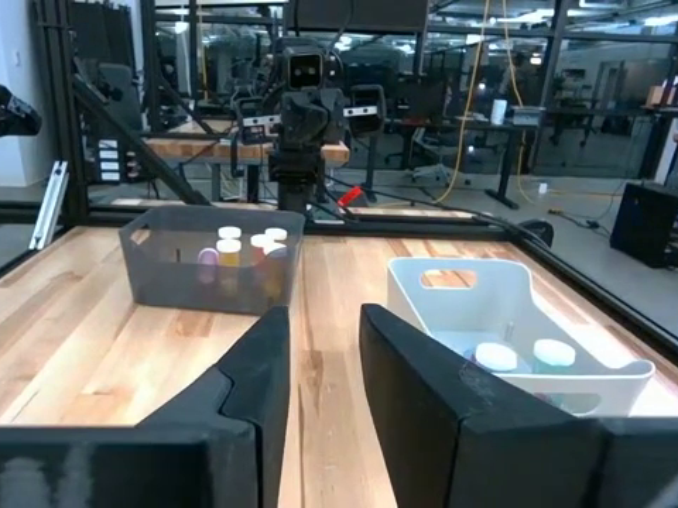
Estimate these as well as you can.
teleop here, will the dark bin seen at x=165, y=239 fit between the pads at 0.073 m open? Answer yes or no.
No.
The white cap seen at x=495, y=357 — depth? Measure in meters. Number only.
0.35
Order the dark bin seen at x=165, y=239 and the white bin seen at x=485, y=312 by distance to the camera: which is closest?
white bin
